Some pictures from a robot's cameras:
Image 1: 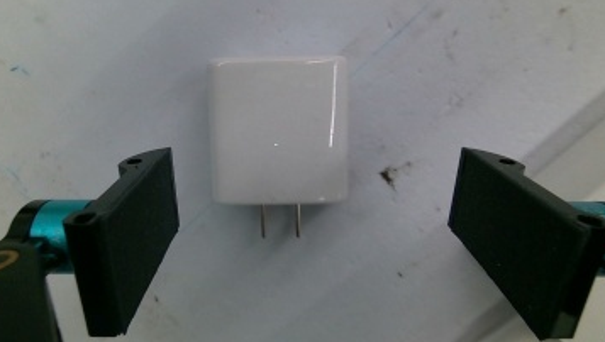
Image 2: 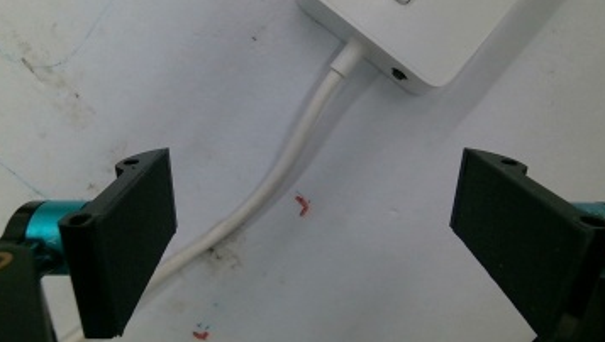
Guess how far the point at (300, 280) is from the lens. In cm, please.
roughly 20.5 centimeters
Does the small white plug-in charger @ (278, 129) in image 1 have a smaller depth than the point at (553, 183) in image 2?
yes
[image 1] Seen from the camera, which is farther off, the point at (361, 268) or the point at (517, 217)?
the point at (361, 268)
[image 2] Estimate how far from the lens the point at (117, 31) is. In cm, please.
roughly 19.3 centimeters
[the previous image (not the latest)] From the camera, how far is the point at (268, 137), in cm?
roughly 11.9 centimeters
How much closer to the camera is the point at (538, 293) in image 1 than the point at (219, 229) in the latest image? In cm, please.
11.9 centimeters
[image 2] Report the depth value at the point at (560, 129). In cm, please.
roughly 19.6 centimeters
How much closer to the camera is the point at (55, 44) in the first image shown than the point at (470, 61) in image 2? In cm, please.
5.6 centimeters
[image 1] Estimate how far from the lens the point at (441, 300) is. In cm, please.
roughly 16.0 centimeters
